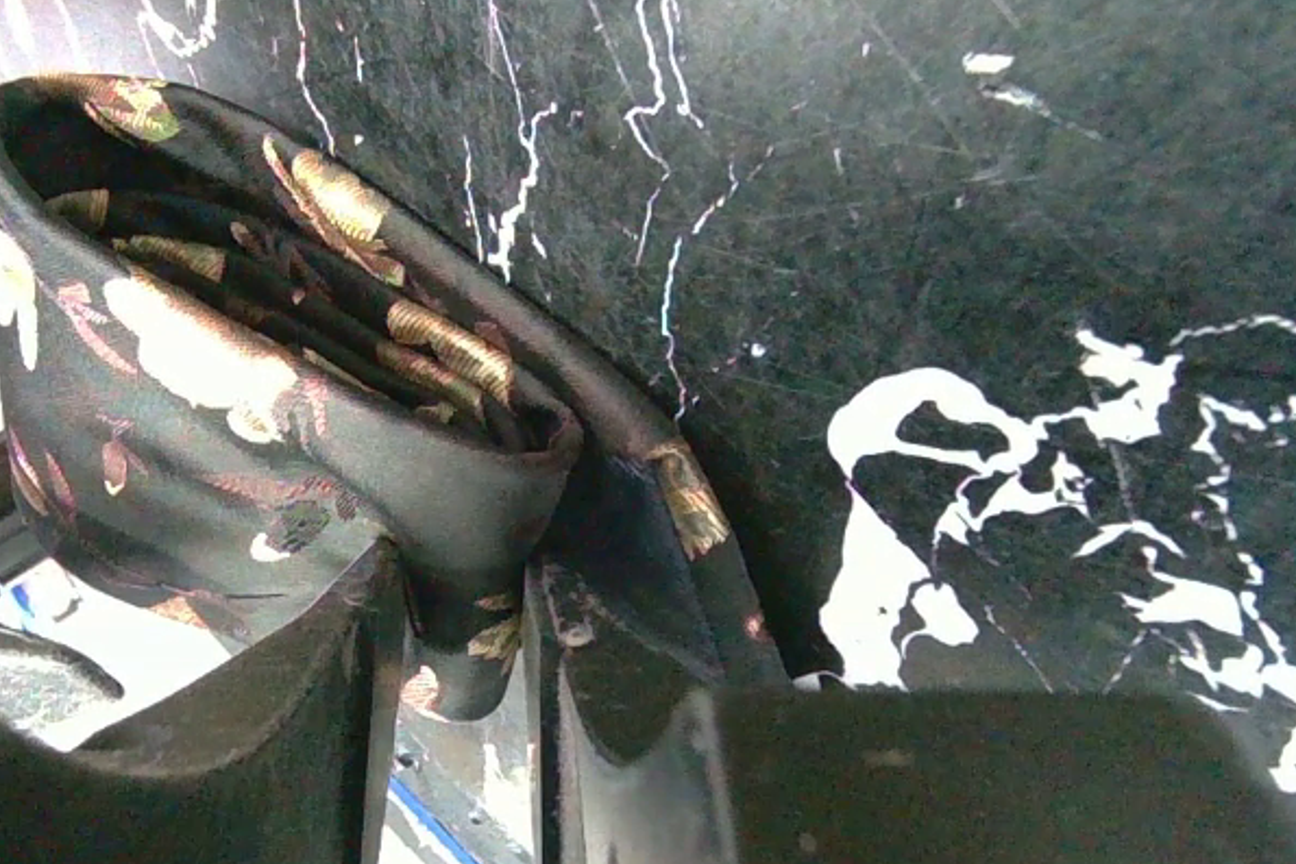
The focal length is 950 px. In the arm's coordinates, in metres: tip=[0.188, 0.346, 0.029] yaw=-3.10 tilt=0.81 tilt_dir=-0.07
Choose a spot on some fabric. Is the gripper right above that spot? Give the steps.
Fabric: pixel (295, 392)
Where the gripper would land: (536, 500)
Gap right in the picture ≈ -0.011 m
Gap up in the picture ≈ 0.039 m
Picture right, in the arm's axes = (cos(yaw), sin(yaw)) = (cos(-3.10), sin(-3.10)) = (-0.999, -0.042)
Picture up, in the arm's axes = (-sin(yaw), cos(yaw)) = (0.042, -0.999)
Move = gap right × picture right + gap up × picture up = -0.011 × (-0.999, -0.042) + 0.039 × (0.042, -0.999) = (0.013, -0.038) m
Goal = tip + move = (0.188, 0.346) + (0.013, -0.038) = (0.201, 0.308) m
Distance to move = √(0.013² + (-0.038)²) = 0.040 m
Lined up (within 0.02 m)? 0.040 ≥ 0.02, so no
